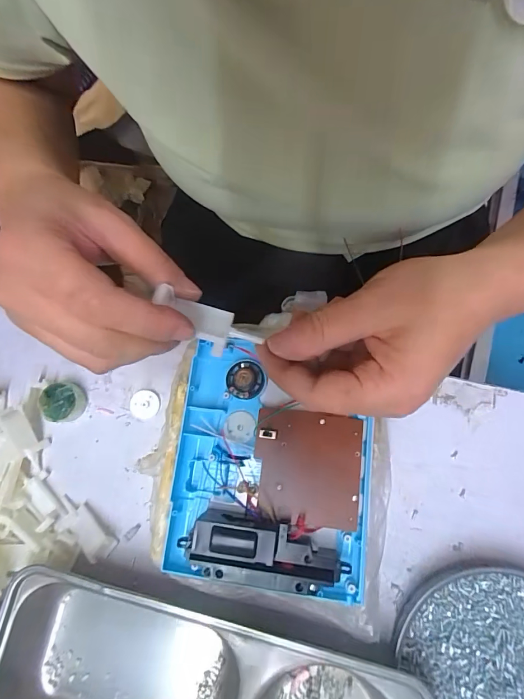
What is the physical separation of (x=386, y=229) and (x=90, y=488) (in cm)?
30.8

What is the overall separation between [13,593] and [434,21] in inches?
15.90

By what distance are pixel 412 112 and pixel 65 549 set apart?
1.228 ft

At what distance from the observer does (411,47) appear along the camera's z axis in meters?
0.171

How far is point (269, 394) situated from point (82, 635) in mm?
227

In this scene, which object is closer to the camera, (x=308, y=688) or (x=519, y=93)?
(x=519, y=93)

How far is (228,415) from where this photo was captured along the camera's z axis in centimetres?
27.4

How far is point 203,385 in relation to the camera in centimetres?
27.8

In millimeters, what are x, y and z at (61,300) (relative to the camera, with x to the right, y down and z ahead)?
(-87, -21, 159)

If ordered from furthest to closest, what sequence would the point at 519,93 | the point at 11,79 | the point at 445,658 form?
the point at 11,79 → the point at 445,658 → the point at 519,93

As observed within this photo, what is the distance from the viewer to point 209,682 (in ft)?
0.841

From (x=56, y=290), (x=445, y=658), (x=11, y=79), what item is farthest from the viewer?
(x=11, y=79)

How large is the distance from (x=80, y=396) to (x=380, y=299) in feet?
0.865

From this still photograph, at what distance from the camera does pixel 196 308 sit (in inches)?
7.66

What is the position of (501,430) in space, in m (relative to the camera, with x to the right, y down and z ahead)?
(0.185, 0.063, 0.284)

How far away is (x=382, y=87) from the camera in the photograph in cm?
18.7

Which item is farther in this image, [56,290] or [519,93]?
[519,93]

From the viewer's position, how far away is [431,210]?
0.783 feet

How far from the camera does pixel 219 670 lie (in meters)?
0.257

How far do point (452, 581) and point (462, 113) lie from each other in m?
0.290

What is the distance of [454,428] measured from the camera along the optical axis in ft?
0.949

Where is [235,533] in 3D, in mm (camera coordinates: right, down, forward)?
(-16, 110, 220)
